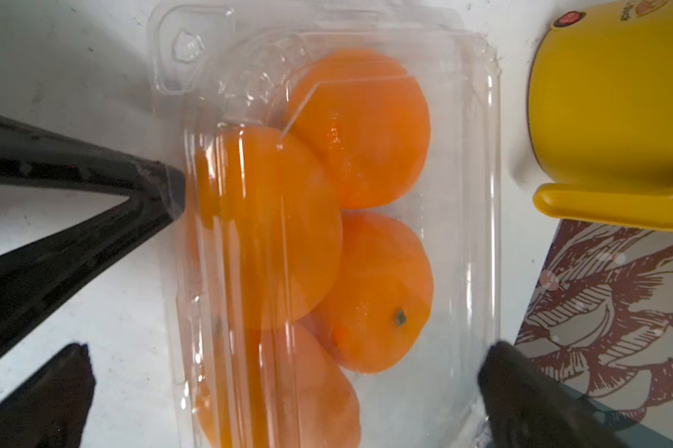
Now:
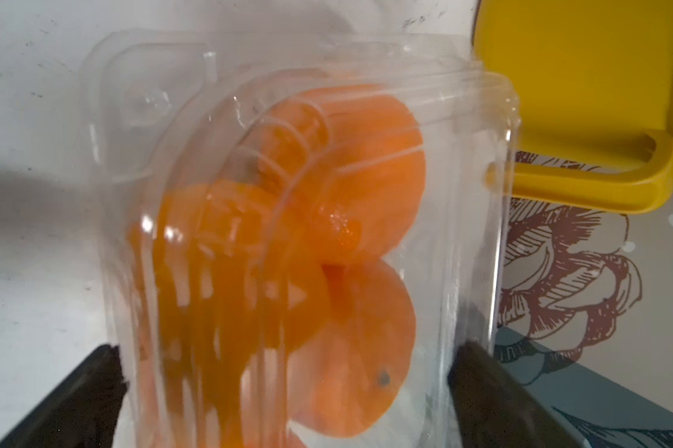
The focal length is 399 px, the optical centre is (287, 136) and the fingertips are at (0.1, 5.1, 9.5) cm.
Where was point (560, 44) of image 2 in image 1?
[604, 86]
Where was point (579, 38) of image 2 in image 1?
[620, 80]
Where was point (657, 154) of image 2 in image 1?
out of view
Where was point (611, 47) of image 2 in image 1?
[647, 86]
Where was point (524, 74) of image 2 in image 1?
[572, 114]
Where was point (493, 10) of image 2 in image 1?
[546, 62]
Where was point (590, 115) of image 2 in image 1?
[632, 146]
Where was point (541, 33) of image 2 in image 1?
[587, 78]
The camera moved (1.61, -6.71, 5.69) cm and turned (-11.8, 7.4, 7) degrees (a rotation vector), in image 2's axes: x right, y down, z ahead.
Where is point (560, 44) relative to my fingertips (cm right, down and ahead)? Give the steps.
Same point in image 1: (604, 86)
Lens distortion: small
With the camera's turn undone = (604, 86) rotated by (11.8, -7.4, -7) degrees = (529, -27)
Shift in y = -27 - 44 = -71 px
Pixels from centre = -27 - 136 = -163 px
Depth = (focal length · move down - pixels from centre · move ahead) / shift = (399 · (-6.71) - (-163) · 5.69) / (-71) = (-2677.29 - (-927.47)) / (-71) = -1749.82 / (-71) = 24.6 cm
Right of the camera ≈ 16.9 cm
Down from the camera ≈ -5.3 cm
Offset = (right, down, depth) - fingertips = (16.9, -5.3, 24.6) - (0.1, 5.1, 9.5) = (16.8, -10.4, 15.1) cm
Would the fingertips close on that exact spot? no
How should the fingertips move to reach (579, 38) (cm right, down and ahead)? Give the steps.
Same point in image 1: (620, 80)
Lens distortion: small
With the camera's turn undone = (620, 80) rotated by (11.8, -7.4, -7) degrees = (543, -35)
Shift in y = -35 - 38 = -73 px
Pixels from centre = -35 - 136 = -171 px
Depth = (focal length · move down - pixels from centre · move ahead) / shift = (399 · (-6.71) - (-171) · 5.69) / (-73) = (-2677.29 - (-972.99)) / (-73) = -1704.3 / (-73) = 23.3 cm
Right of the camera ≈ 17.0 cm
Down from the camera ≈ -5.4 cm
Offset = (right, down, depth) - fingertips = (17.0, -5.4, 23.3) - (0.1, 5.1, 9.5) = (16.9, -10.5, 13.8) cm
Would the fingertips close on that exact spot? no
